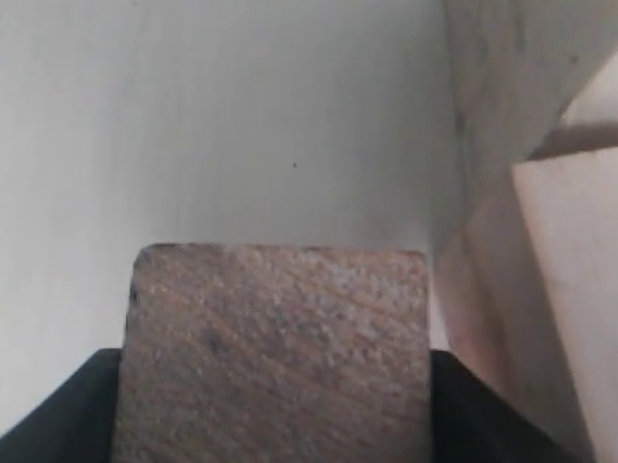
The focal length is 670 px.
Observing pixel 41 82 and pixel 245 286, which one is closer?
pixel 245 286

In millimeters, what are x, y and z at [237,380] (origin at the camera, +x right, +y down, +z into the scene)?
(-10, 21, 94)

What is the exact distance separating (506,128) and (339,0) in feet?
0.251

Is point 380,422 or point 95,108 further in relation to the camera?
point 95,108

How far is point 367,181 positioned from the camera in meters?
0.177

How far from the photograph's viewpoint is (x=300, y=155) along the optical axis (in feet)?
0.589

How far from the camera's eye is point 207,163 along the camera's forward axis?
0.178 metres

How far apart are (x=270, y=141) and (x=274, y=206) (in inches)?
0.74

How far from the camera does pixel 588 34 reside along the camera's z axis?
0.353 feet

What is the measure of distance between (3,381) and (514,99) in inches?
5.14

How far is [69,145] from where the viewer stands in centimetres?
17.8

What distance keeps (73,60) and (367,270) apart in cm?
12.8

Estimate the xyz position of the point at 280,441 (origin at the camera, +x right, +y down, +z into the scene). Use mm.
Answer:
(-4, 28, 90)

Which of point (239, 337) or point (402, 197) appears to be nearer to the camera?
point (239, 337)

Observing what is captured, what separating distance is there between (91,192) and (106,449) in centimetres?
9.5

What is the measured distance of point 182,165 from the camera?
0.177 meters

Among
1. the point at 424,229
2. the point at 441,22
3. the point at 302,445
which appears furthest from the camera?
the point at 441,22

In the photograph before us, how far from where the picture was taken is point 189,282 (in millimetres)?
98

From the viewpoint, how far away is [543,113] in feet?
0.407

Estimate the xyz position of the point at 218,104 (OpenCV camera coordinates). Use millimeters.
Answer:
(-25, -35, 184)

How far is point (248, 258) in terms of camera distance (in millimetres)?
98

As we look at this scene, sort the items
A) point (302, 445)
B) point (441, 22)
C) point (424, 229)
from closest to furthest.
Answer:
1. point (302, 445)
2. point (424, 229)
3. point (441, 22)
